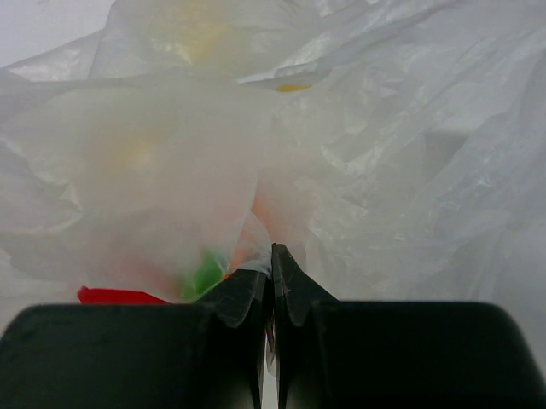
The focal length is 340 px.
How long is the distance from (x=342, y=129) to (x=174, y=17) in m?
0.175

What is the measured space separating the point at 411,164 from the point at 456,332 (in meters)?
0.222

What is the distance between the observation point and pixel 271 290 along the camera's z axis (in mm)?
88

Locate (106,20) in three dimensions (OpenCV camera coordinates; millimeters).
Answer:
(-157, -174, 302)

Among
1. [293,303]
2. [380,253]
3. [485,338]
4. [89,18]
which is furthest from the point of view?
[89,18]

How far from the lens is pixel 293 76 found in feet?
0.818

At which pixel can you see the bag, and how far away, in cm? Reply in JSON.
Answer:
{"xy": [384, 128], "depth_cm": 24.0}

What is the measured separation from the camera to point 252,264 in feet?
0.366

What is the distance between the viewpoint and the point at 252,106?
257 mm

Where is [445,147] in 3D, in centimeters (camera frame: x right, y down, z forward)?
(11.8, -4.2, 23.0)

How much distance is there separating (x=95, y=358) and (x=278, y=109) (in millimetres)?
244

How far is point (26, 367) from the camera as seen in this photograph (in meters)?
0.028

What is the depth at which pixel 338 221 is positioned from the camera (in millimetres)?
232

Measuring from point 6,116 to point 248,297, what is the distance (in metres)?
0.356

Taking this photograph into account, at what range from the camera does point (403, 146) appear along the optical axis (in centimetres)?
23.5

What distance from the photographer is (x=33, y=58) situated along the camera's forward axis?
0.321 metres

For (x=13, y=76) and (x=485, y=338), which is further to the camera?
(x=13, y=76)

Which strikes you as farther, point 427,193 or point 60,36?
point 60,36
